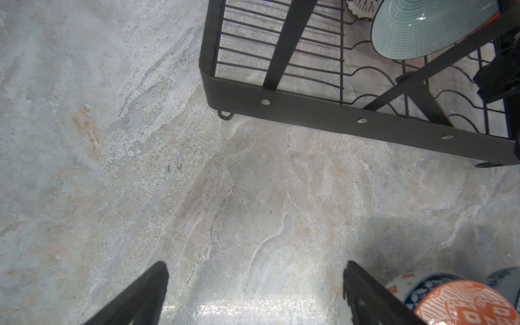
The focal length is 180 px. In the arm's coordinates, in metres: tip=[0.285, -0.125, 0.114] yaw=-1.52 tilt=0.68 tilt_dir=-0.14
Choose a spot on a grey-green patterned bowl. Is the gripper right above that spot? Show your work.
Grey-green patterned bowl: at (416, 27)
Where the gripper would land: (239, 238)
Offset right in the picture ≈ 0.199 m
Offset up in the picture ≈ 0.221 m
Picture right, in the arm's axes = (cos(yaw), sin(yaw)) = (cos(-1.52), sin(-1.52)) = (0.051, -0.999)
Picture up, in the arm's axes = (-sin(yaw), cos(yaw)) = (0.999, 0.051)
Move = offset right × picture right + offset up × picture up = 0.199 × (0.051, -0.999) + 0.221 × (0.999, 0.051) = (0.231, -0.188) m
Target = tip + move = (0.285, -0.125) + (0.231, -0.188) = (0.516, -0.313) m
Distance to move = √(0.231² + (-0.188)²) = 0.298 m
Lined up (within 0.02 m)? 0.298 ≥ 0.02, so no
